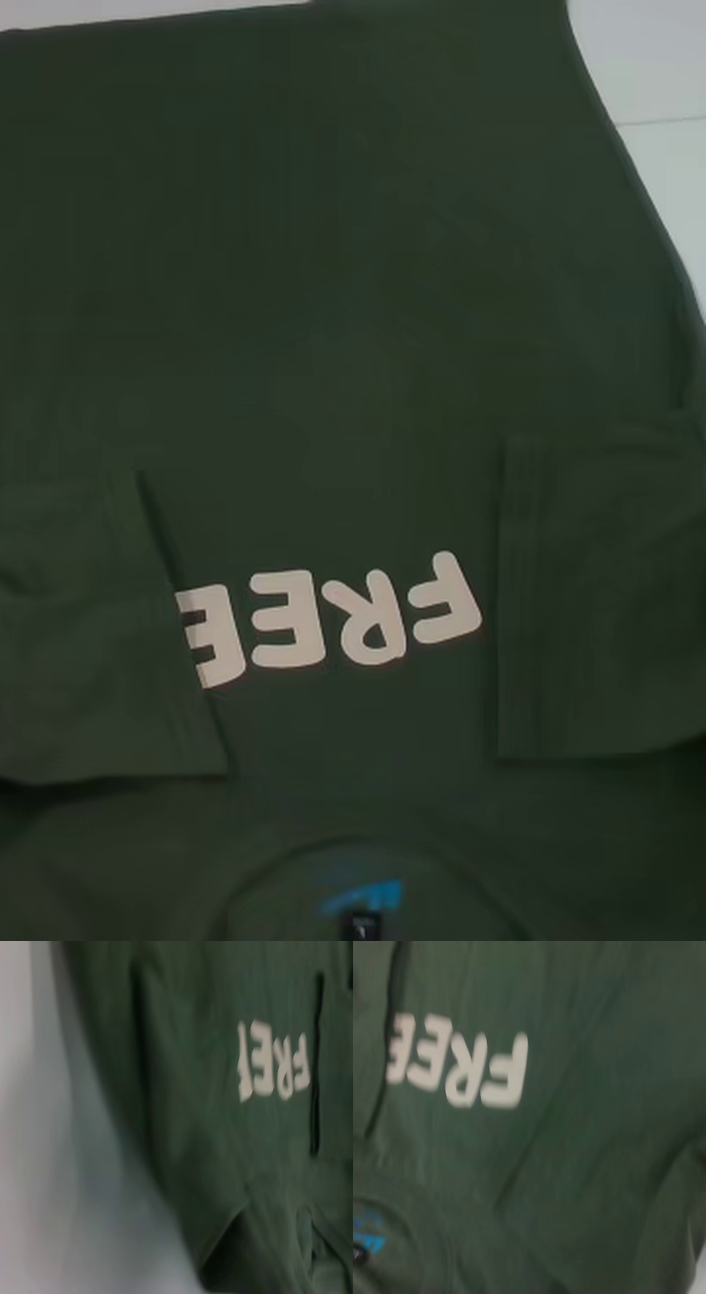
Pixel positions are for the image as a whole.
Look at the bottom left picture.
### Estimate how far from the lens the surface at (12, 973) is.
187 millimeters.

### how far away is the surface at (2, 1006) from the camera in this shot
183 millimeters.

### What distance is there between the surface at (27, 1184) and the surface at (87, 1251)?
45 millimeters.

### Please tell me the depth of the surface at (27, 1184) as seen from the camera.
188 millimeters.

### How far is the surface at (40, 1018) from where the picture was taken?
196 millimeters.

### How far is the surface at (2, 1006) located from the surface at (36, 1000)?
16 millimeters.

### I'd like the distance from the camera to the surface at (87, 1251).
210 millimeters.

